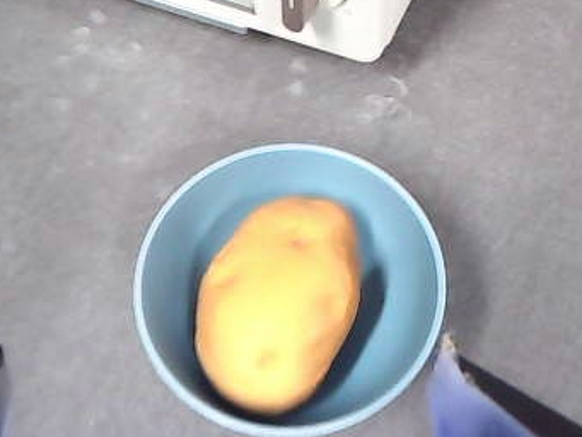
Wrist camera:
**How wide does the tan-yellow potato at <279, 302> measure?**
~6 centimeters

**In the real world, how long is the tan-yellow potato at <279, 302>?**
~9 centimeters

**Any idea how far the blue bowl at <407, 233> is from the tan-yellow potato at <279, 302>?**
~6 centimeters

